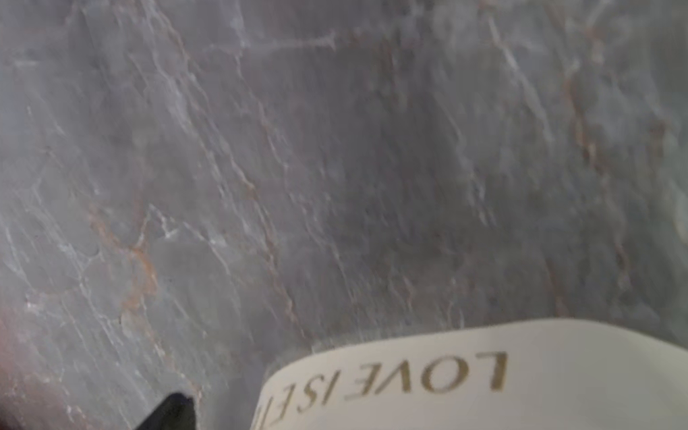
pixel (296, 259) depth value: 11.4 cm
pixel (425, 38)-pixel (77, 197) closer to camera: Pixel (425, 38)
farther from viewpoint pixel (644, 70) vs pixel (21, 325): Pixel (21, 325)
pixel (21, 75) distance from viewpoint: 12.6 cm
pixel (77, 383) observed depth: 20.7 cm
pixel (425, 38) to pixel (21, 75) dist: 11.7 cm
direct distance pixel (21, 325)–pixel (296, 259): 15.9 cm
